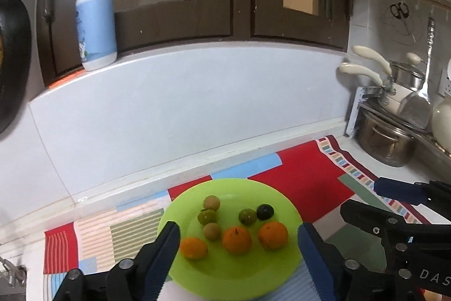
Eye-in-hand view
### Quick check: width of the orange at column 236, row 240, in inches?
roughly 1.6 inches

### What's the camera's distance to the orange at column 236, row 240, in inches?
I'd say 9.7 inches.

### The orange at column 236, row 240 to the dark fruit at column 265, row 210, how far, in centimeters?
About 7.1 centimeters.

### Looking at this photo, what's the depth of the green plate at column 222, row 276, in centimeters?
23.1 centimeters, roughly.

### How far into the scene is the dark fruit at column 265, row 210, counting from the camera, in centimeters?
About 29.4 centimeters from the camera.

